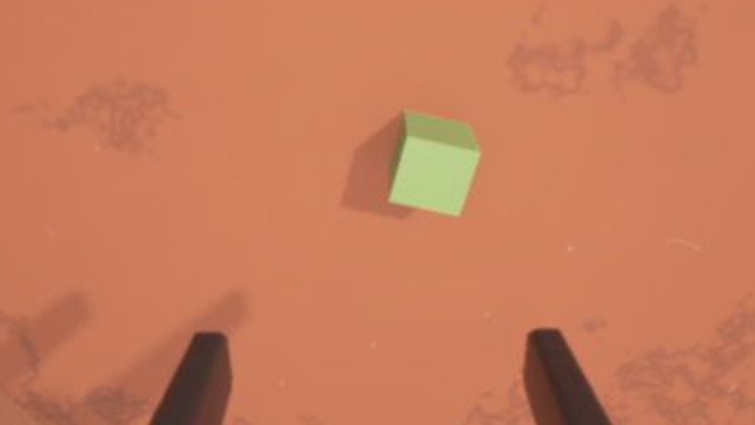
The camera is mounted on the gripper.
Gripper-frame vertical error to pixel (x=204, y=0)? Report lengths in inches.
2.1 inches up
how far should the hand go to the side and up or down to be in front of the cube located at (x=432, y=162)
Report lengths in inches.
0.8 inches right / 0.1 inches up
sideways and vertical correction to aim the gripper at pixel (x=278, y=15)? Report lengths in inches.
1.4 inches left / 1.9 inches up
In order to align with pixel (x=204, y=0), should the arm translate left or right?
left
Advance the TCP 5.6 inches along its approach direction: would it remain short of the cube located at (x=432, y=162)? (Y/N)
N
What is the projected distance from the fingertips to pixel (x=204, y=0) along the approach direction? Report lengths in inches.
about 4.8 inches
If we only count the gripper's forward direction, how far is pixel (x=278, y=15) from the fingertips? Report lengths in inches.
about 4.7 inches
